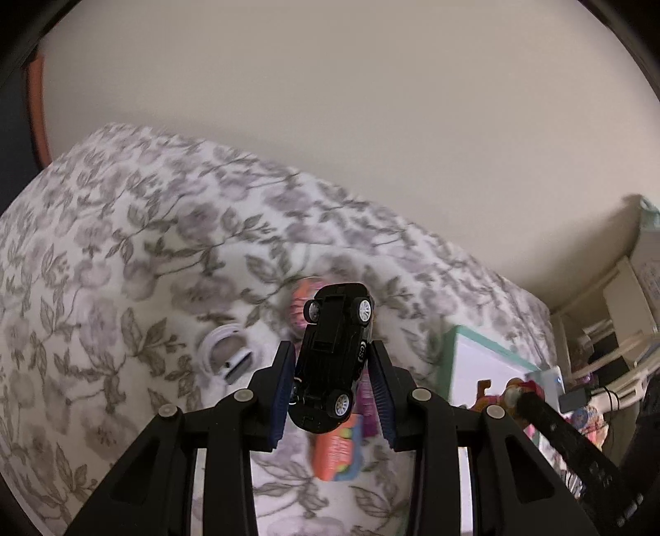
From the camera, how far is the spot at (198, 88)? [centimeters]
It's roughly 33.9 centimeters from the lens.
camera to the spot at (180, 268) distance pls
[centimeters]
26.2 centimeters from the camera.
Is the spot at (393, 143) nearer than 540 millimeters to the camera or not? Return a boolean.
True
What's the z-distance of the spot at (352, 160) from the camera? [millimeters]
It's 403 millimeters away.
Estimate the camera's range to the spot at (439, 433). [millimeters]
58 millimeters.
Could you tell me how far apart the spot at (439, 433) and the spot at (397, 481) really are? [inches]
~9.0 inches
